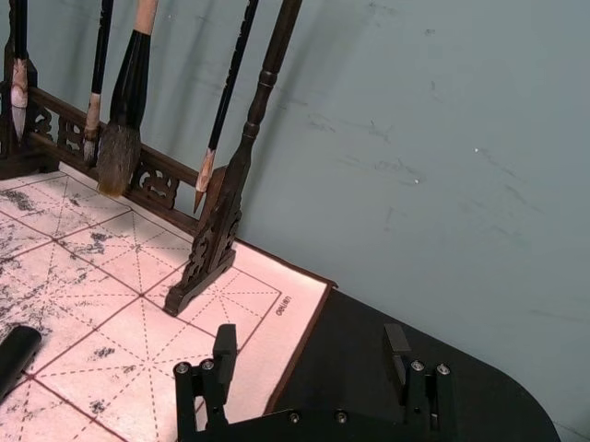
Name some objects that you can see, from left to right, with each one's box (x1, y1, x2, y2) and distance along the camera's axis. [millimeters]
wooden brush stand: [0, 0, 301, 316]; 443 mm
white calligraphy practice mat: [0, 166, 328, 442]; 320 mm
calligraphy brush: [11, 0, 28, 142]; 331 mm
black cylindrical object: [15, 0, 28, 60]; 316 mm
calligraphy brush: [84, 0, 113, 166]; 322 mm
black cylindrical object: [91, 0, 113, 95]; 296 mm
calligraphy brush: [97, 0, 158, 197]; 302 mm
black cylindrical object: [110, 29, 151, 131]; 290 mm

